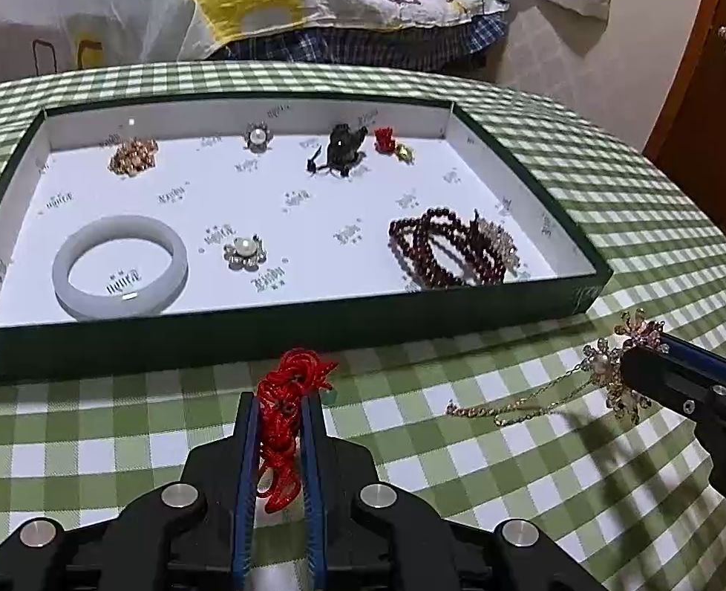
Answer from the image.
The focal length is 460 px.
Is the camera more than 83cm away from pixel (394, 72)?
no
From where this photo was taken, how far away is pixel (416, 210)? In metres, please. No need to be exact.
around 0.30m
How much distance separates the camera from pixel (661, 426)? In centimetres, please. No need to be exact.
around 22cm
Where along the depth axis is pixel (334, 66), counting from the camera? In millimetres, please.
around 539mm
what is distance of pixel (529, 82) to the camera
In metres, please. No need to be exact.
around 1.61m
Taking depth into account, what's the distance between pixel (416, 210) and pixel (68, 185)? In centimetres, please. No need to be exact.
around 23cm
